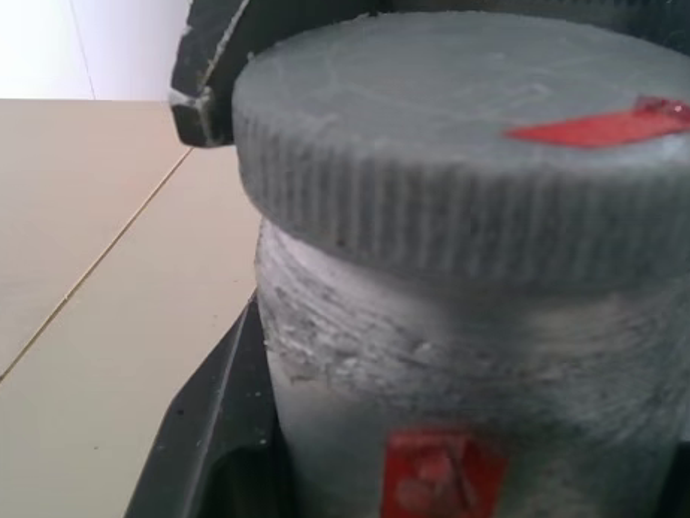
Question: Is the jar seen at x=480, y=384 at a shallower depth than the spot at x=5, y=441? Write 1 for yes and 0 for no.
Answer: 1

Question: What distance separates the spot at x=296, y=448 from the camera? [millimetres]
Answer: About 62 millimetres.

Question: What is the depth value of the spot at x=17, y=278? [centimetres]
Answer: About 40.4 centimetres.

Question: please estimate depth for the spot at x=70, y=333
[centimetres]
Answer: About 35.3 centimetres.

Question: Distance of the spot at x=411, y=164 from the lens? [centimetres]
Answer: About 5.1 centimetres.

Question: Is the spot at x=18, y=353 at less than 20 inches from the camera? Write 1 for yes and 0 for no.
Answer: 1

